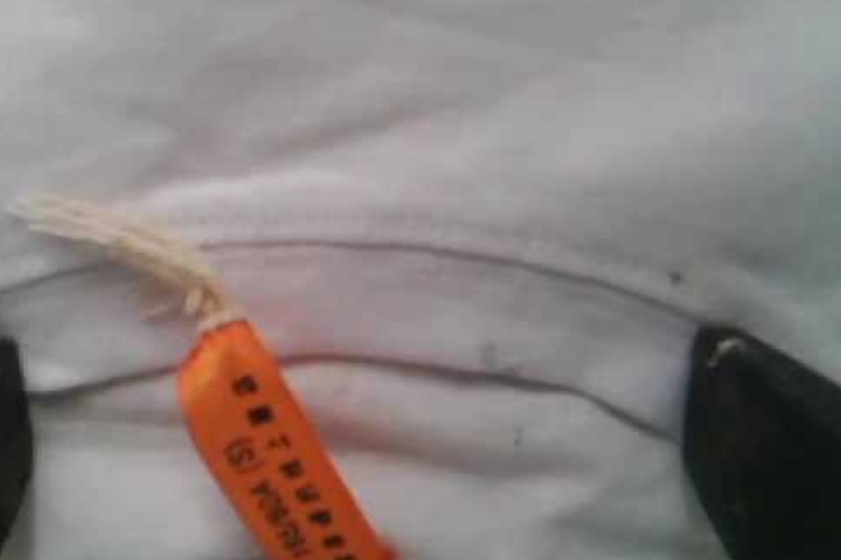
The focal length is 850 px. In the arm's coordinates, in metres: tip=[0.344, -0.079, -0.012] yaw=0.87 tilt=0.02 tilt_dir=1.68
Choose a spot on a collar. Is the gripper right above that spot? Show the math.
Collar: at (488, 298)
Spot straight below the gripper: (356, 385)
Offset right in the picture ≈ 0.018 m
Offset up in the picture ≈ 0.014 m
Picture right, in the arm's axes = (cos(yaw), sin(yaw)) = (cos(0.87), sin(0.87)) = (0.645, 0.764)
Picture up, in the arm's axes = (-sin(yaw), cos(yaw)) = (-0.764, 0.645)
Move = offset right × picture right + offset up × picture up = 0.018 × (0.645, 0.764) + 0.014 × (-0.764, 0.645) = (0.001, 0.023) m
Target = tip + move = (0.344, -0.079) + (0.001, 0.023) = (0.345, -0.056) m
Length of the move = √(0.001² + 0.023²) = 0.023 m
Lined up (within 0.02 m)? 0.023 ≥ 0.02, so no
